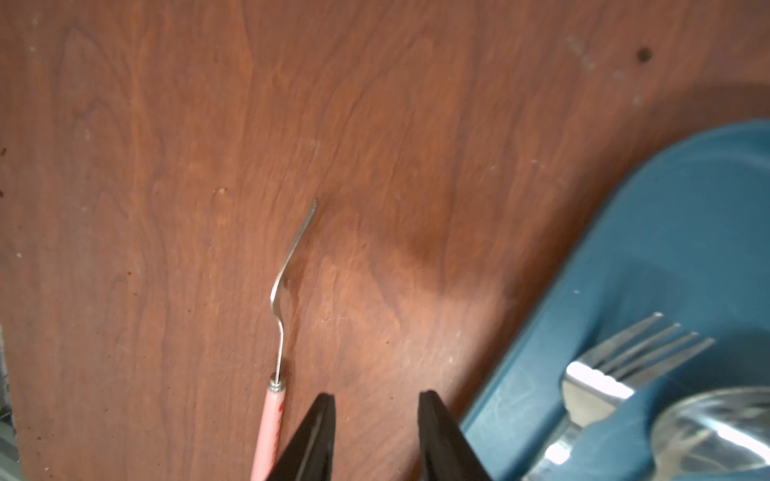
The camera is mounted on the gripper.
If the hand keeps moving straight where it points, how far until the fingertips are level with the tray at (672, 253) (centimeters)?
2.3 centimeters.
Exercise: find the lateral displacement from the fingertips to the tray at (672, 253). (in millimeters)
Right: 106 millimeters.
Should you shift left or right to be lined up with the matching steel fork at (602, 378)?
Right.
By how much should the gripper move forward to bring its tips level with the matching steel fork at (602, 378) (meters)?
0.013 meters.
